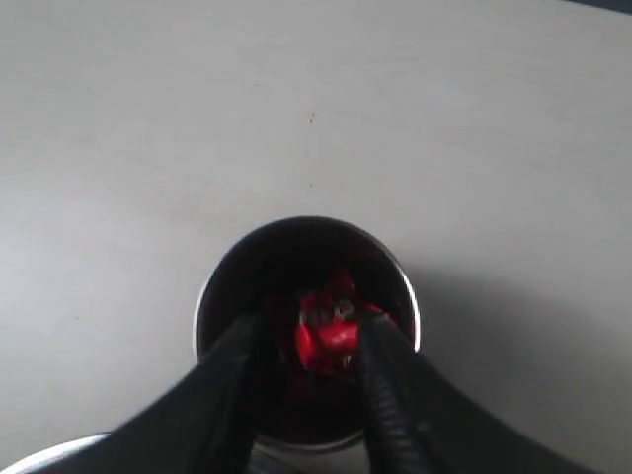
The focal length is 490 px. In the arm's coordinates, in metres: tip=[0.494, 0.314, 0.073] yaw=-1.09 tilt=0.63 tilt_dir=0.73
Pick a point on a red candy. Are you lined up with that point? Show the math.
Red candy: pixel (331, 337)
Spot straight below the gripper: (332, 344)
Error right in the image ≈ 0.000 m
Error up in the image ≈ 0.002 m
Image right, in the arm's axes = (cos(yaw), sin(yaw)) = (cos(-1.09), sin(-1.09)) = (0.462, -0.887)
Image up, in the arm's axes = (-sin(yaw), cos(yaw)) = (0.887, 0.462)
Move = error right * image right + error up * image up = 0.000 * (0.462, -0.887) + 0.002 * (0.887, 0.462) = (0.002, 0.001) m
Target = tip + move = (0.494, 0.314) + (0.002, 0.001) = (0.496, 0.315) m
Distance to move = sqrt(0.002^2 + 0.001^2) = 0.002 m
Lined up (within 0.02 m)? 0.002 < 0.02, so yes
